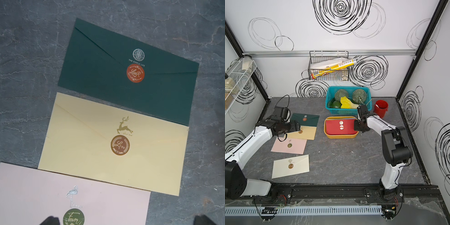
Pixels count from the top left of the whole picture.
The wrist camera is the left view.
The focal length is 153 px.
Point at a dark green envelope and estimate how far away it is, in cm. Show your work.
Position in the image: (129, 76)
Edges: (66, 51), (193, 92)
Apparent size = sqrt((193 - 66)^2 + (92 - 51)^2) = 133 px
True size: about 21.8 cm
Distance from the camera = focal length * true size / apparent size = 153 * 21.8 / 133 = 25.1 cm
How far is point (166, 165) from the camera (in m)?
0.249
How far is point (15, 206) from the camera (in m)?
0.210
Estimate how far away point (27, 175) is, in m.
0.216
